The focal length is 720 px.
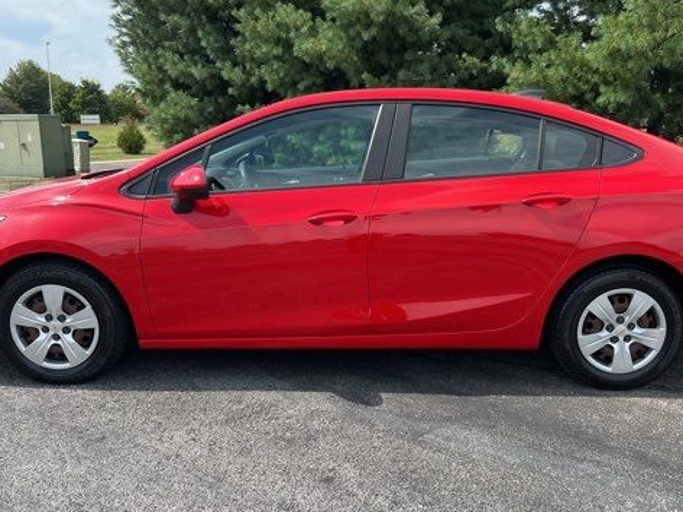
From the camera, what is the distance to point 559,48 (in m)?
12.0

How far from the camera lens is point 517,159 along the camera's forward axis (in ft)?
12.7

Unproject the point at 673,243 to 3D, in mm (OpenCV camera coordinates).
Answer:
(1727, -64, 3707)

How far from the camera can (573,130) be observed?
390 cm

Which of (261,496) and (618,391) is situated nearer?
(261,496)

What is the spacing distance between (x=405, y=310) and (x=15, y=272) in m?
2.15

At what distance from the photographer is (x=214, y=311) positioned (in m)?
3.91

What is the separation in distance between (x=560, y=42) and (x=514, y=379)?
364 inches

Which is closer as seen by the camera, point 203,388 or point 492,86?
point 203,388

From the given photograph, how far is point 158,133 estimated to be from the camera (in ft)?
51.1

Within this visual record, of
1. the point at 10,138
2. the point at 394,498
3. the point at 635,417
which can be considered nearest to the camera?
the point at 394,498

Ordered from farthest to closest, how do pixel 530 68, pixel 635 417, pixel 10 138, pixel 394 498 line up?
pixel 10 138 → pixel 530 68 → pixel 635 417 → pixel 394 498

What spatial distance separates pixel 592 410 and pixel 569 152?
137 centimetres

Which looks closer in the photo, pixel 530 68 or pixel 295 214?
pixel 295 214

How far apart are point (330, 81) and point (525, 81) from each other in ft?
12.2

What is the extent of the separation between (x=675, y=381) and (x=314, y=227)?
7.36 feet

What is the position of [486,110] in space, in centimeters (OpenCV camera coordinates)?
(79, -79, 395)

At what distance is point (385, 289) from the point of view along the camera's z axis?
383cm

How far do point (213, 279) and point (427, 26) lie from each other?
9432 millimetres

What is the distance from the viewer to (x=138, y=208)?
391 cm

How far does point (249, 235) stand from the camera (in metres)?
3.81

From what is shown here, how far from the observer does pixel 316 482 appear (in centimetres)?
295

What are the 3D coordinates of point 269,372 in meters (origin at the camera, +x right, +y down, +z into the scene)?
(-0.42, 0.69, 4.24)
